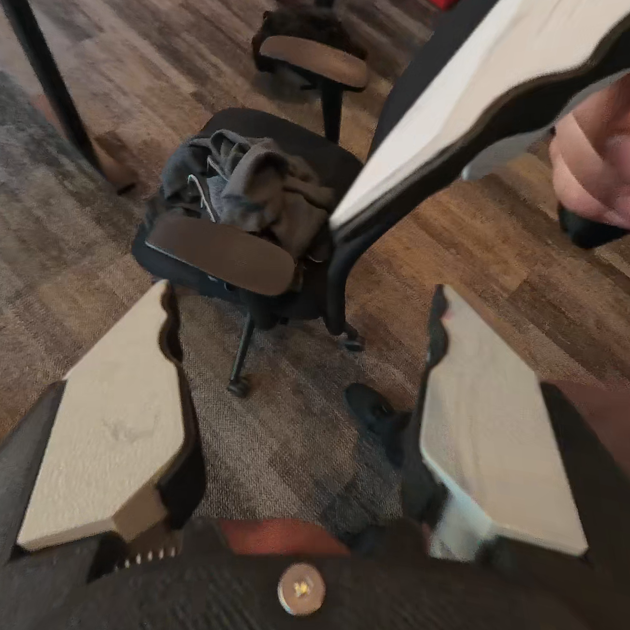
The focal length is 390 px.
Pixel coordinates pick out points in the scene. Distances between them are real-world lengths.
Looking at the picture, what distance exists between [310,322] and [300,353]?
0.114 m

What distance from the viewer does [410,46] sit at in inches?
78.38

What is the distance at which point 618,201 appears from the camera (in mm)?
136

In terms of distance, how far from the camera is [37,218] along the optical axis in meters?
1.284

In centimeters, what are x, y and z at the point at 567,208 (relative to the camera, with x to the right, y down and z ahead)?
(10.4, -4.4, 16.4)

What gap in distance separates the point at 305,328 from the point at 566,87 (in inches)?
47.88

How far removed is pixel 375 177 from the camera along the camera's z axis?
3.11 inches

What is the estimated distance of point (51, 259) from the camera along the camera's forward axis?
4.049ft

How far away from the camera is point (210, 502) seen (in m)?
1.034

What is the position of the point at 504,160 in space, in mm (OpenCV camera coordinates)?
(56, -46, 118)

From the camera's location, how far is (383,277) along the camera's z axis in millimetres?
1416

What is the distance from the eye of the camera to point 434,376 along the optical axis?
0.091m

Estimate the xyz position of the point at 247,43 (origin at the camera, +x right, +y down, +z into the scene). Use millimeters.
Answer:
(-318, -1261, 1809)

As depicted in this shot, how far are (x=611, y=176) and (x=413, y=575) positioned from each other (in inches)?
5.44

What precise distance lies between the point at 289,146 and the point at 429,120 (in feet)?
3.154

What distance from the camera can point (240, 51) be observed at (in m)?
1.781
